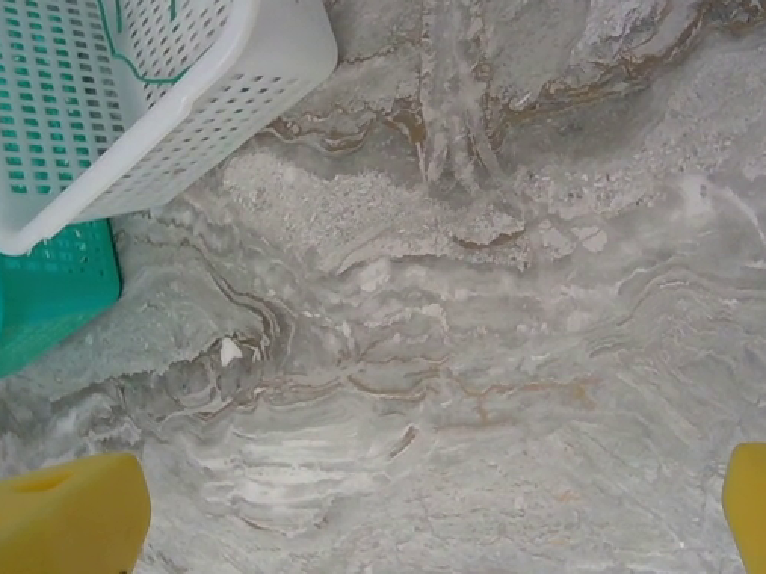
[INFO] fingers to the white basket at (76,141) forward along the gripper's pointing direction (inches): 13.6
[INFO] fingertip distance (the teal basket at (12,307)) (inches): 15.1
[INFO] side shift to align with the white basket at (76,141) (inches; use signs: + is right): -9.9
